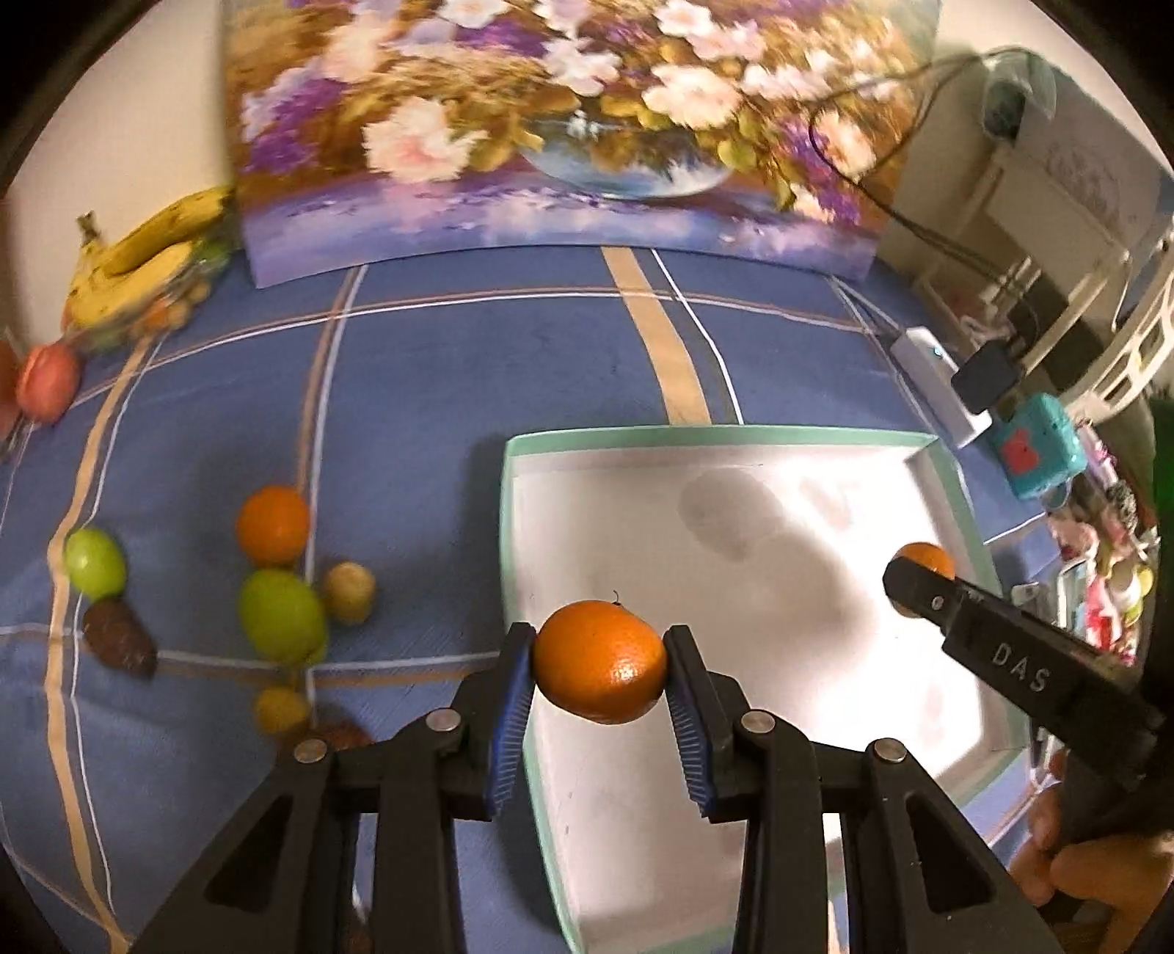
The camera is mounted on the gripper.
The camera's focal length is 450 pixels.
How broad is the orange at (x=601, y=664)? Answer in mm.
33 mm
Estimate the distance from the camera to the green apple at (x=283, y=617). Answer in mm.
144 mm
Not the pixel distance, the real one: how far is the green apple at (x=283, y=617) from the orange at (x=601, y=664)? Answer in mm.
132 mm
